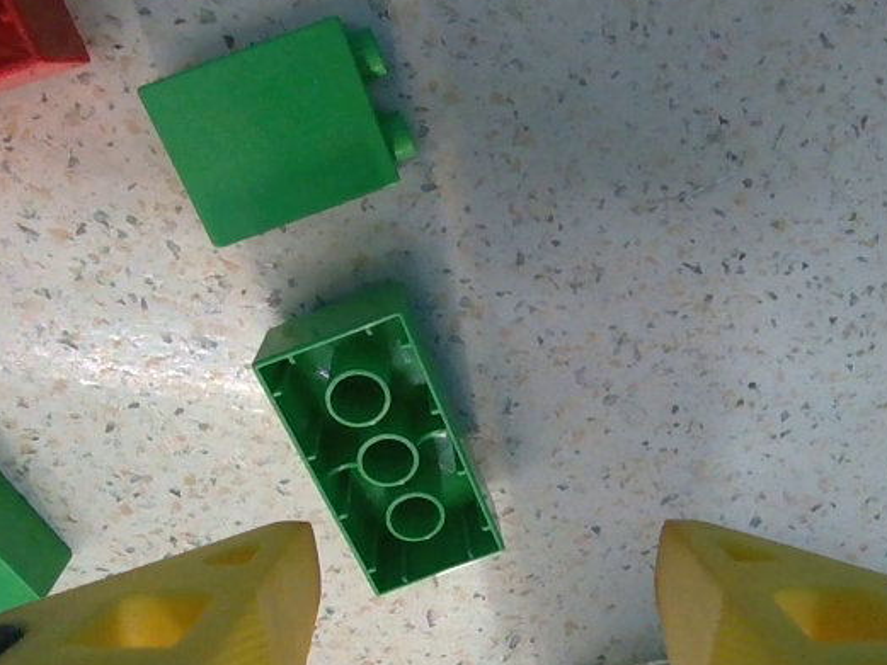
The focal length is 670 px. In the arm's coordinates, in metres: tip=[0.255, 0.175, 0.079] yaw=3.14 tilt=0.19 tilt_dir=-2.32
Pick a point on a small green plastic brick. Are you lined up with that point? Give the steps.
Small green plastic brick: pixel (348, 376)
Spot straight below the gripper: (453, 392)
Offset right in the image ≈ -0.022 m
Offset up in the image ≈ 0.004 m
Image right, in the arm's axes = (cos(yaw), sin(yaw)) = (cos(3.14), sin(3.14)) = (-1.000, 0.002)
Image up, in the arm's axes = (-sin(yaw), cos(yaw)) = (-0.002, -1.000)
Move = offset right · image right + offset up · image up = -0.022 · (-1.000, 0.002) + 0.004 · (-0.002, -1.000) = (0.022, -0.004) m
Target = tip + move = (0.255, 0.175) + (0.022, -0.004) = (0.277, 0.171) m
Distance to move = √(0.022² + (-0.004)²) = 0.022 m
Lined up (within 0.02 m)? 0.022 ≥ 0.02, so no
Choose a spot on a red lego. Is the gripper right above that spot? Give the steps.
Red lego: pixel (4, 33)
Spot straight below the gripper: (453, 392)
Offset right in the image ≈ -0.071 m
Offset up in the image ≈ 0.072 m
Image right, in the arm's axes = (cos(yaw), sin(yaw)) = (cos(3.14), sin(3.14)) = (-1.000, 0.002)
Image up, in the arm's axes = (-sin(yaw), cos(yaw)) = (-0.002, -1.000)
Move = offset right · image right + offset up · image up = -0.071 · (-1.000, 0.002) + 0.072 · (-0.002, -1.000) = (0.071, -0.072) m
Target = tip + move = (0.255, 0.175) + (0.071, -0.072) = (0.326, 0.103) m
Distance to move = √(0.071² + (-0.072)²) = 0.101 m
Lined up (within 0.02 m)? 0.101 ≥ 0.02, so no
